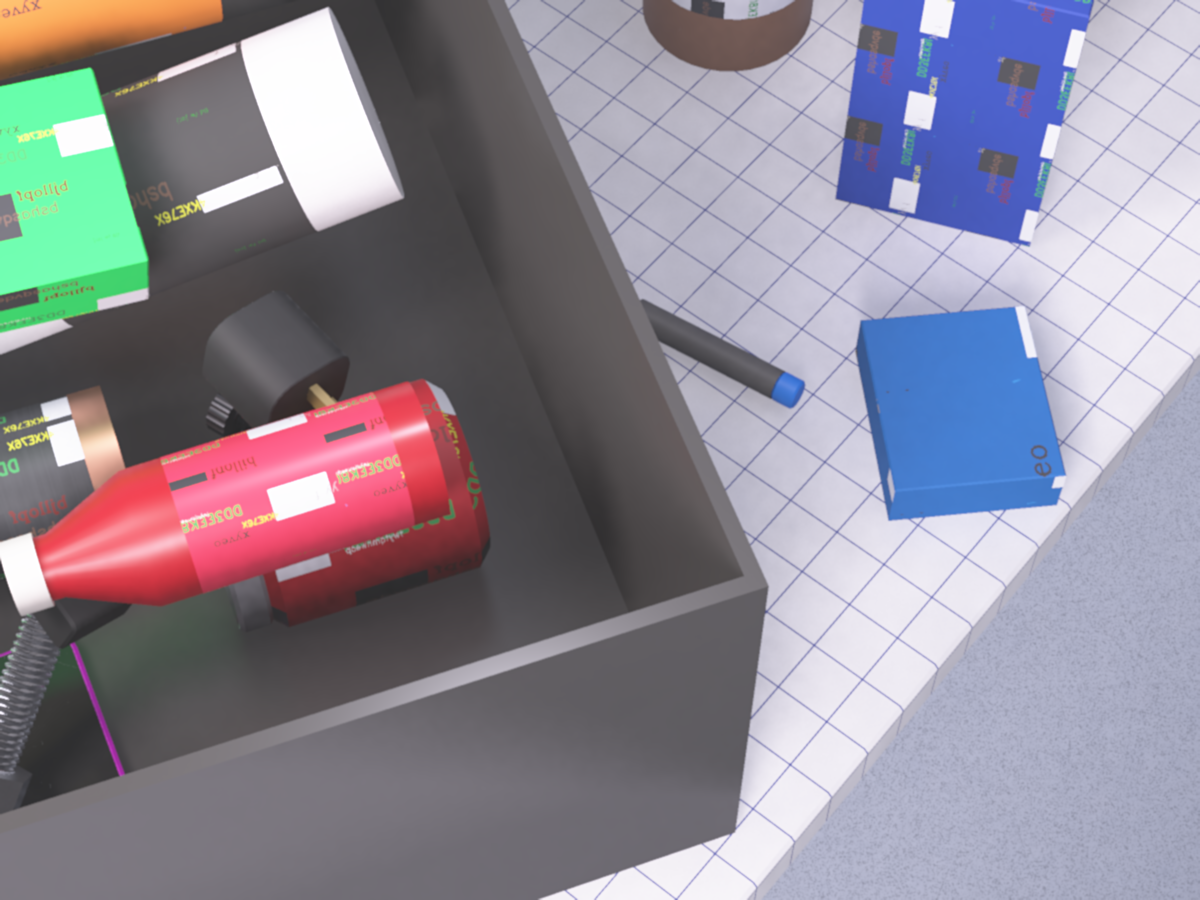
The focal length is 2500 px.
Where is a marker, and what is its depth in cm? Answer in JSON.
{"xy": [724, 357], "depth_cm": 116.3}
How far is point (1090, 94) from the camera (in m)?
1.264
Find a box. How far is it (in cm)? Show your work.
Location: (958, 413)
Edges: (951, 312), (969, 512)
Size in the image = sqrt((969 - 951)^2 + (512 - 312)^2) = 201 px
Actual size ≈ 9.7 cm
Depth = focal length * actual size / size in the image = 2500 * 9.7 / 201 = 120.6 cm
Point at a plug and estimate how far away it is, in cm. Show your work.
Location: (274, 362)
Edges: (233, 407), (316, 326)
Size in the image = sqrt((316 - 233)^2 + (407 - 326)^2) = 116 px
Actual size ≈ 4.8 cm
Depth = focal length * actual size / size in the image = 2500 * 4.8 / 116 = 103.4 cm
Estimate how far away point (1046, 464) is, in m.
1.118
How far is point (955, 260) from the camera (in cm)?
121.0
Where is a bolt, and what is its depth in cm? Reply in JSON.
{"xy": [22, 705], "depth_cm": 102.2}
